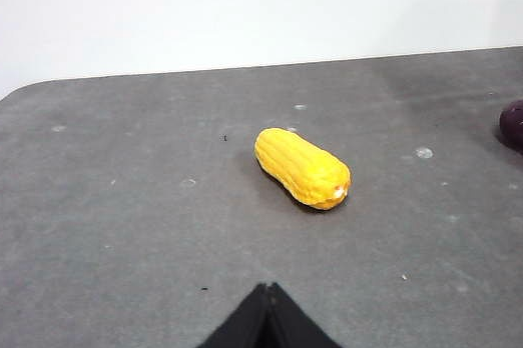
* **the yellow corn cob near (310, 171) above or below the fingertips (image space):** above
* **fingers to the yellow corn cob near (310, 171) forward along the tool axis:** 24.3cm
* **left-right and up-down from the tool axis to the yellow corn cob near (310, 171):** 3.3cm right; 2.9cm down
